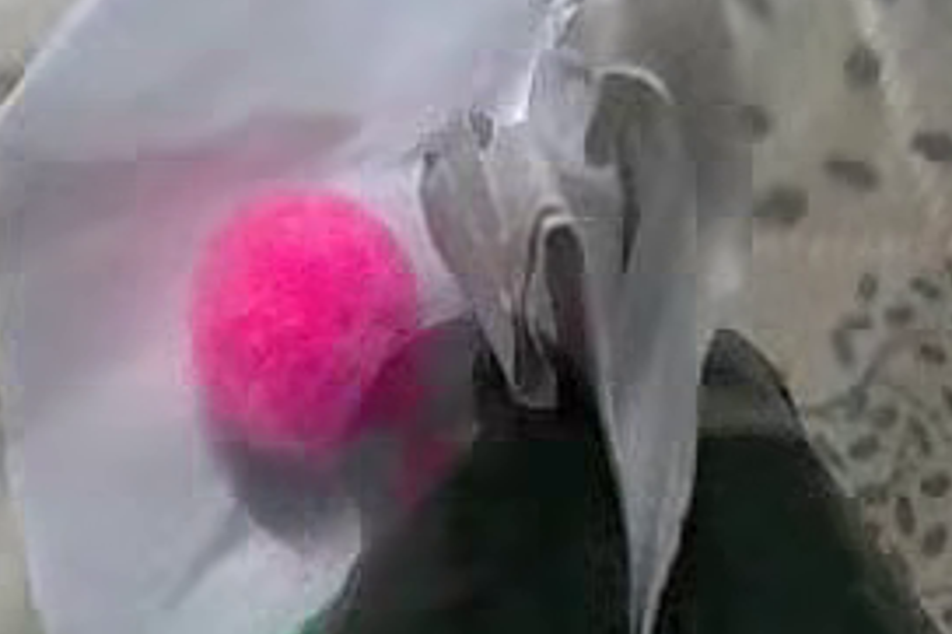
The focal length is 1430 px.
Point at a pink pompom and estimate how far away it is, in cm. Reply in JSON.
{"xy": [306, 292], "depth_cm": 10.8}
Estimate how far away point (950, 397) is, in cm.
18.2
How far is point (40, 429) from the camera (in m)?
0.11
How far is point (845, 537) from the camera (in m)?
0.07
